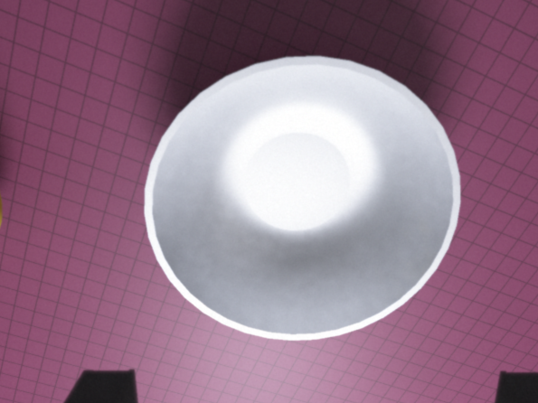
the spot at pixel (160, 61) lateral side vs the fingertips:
left
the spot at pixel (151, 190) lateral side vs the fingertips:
left
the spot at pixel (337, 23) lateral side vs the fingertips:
right
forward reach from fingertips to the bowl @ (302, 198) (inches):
5.5
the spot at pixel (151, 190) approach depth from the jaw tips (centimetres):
9.5
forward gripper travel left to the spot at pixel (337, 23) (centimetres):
13.1
